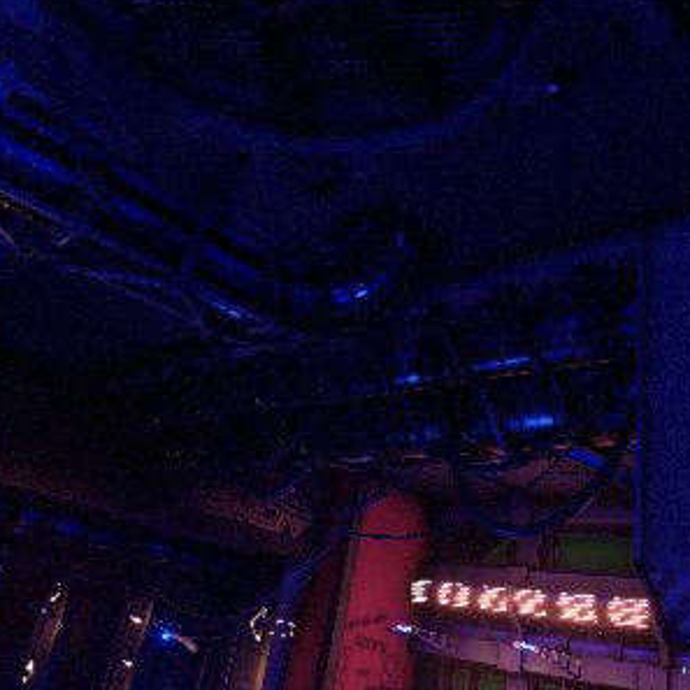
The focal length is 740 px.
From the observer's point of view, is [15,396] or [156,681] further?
[156,681]

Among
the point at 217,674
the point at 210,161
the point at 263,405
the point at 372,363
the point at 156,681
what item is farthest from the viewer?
the point at 156,681

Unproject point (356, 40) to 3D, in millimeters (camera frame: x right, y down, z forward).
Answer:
(122, -2950, 6872)

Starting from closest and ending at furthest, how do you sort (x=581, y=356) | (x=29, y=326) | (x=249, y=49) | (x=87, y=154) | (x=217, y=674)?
(x=249, y=49)
(x=87, y=154)
(x=581, y=356)
(x=29, y=326)
(x=217, y=674)

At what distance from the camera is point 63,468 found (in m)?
23.3

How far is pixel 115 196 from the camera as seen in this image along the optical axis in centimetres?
829

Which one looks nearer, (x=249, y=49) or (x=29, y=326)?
(x=249, y=49)

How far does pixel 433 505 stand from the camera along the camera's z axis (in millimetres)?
30374

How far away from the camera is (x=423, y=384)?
14.3 meters

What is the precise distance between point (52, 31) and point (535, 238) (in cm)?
720

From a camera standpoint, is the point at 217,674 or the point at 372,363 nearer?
the point at 372,363

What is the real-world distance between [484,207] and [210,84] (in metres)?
4.45

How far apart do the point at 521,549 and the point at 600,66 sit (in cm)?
2249

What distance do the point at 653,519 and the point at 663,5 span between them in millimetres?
5770

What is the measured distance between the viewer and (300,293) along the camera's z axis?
9849mm

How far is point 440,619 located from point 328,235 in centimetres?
2088

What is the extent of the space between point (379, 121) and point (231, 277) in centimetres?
263

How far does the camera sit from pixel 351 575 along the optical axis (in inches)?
1081

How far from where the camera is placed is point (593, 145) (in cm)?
887

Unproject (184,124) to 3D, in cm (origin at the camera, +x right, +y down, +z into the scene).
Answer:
(-176, -248, 813)

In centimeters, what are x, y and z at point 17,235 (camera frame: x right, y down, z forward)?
(-357, -125, 828)

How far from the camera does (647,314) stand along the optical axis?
968cm

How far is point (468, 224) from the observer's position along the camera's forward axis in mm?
11157
